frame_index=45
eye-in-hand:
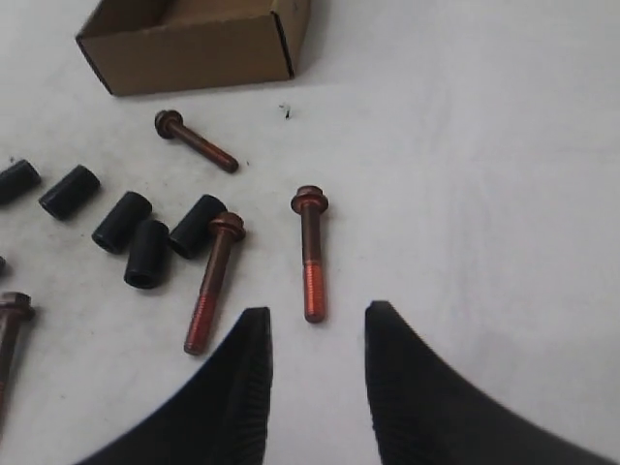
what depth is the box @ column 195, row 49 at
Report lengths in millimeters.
Somewhere near 342 millimeters.
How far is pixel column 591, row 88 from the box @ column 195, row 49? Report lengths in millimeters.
approx 262 millimeters
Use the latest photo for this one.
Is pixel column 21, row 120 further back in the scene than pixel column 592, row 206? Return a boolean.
true
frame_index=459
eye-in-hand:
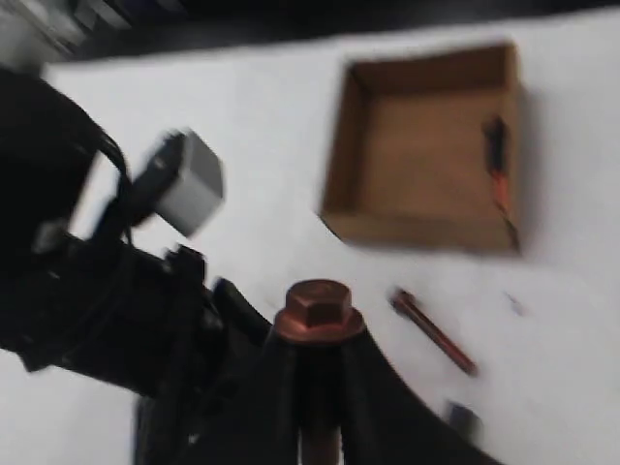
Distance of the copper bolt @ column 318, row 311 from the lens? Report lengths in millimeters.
About 100 millimeters from the camera.
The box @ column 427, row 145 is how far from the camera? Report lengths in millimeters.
Approximately 444 millimeters.
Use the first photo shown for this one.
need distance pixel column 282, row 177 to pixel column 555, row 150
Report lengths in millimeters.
Roughly 157 millimeters.
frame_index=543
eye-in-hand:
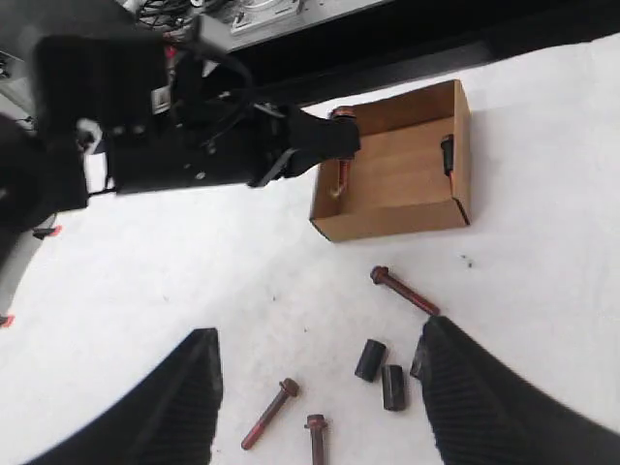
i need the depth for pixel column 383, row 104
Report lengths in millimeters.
The depth is 544 millimeters.
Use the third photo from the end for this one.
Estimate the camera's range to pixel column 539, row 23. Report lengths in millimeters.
About 343 millimeters.
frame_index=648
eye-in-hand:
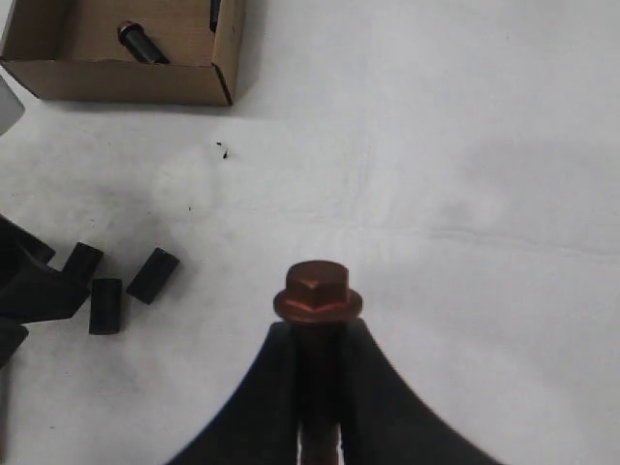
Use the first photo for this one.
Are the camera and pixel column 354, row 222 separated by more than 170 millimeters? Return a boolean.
true
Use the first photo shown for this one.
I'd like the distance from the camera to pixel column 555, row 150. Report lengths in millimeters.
Approximately 267 millimeters.
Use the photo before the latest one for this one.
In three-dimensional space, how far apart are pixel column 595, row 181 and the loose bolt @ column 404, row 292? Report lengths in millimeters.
It comes to 193 millimeters.
